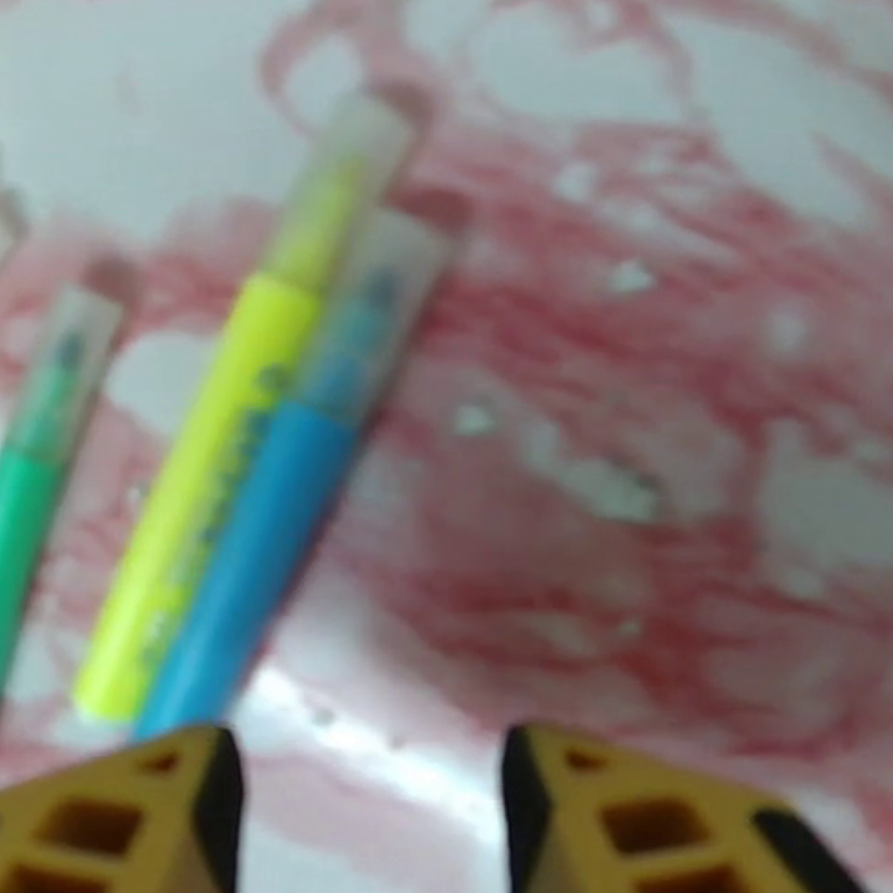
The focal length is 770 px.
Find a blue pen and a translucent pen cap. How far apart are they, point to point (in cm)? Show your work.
Blue pen: at (314, 438), depth ≈ 12.5 cm
Translucent pen cap: at (400, 257), depth ≈ 12.8 cm
Difference in the image plane ≈ 3.3 cm
Depth difference = 12.8 − 12.5 = 0.3 cm
Straight-line distance = √(difference in the image plane² + depth difference²) = √(3.3² + 0.3²) = 3.3 cm
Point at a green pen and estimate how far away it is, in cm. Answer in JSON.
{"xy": [70, 361], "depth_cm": 14.3}
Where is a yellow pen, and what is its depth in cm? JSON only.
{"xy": [363, 150], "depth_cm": 13.3}
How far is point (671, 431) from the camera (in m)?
0.122
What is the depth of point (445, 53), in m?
0.134
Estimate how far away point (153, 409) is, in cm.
14.7
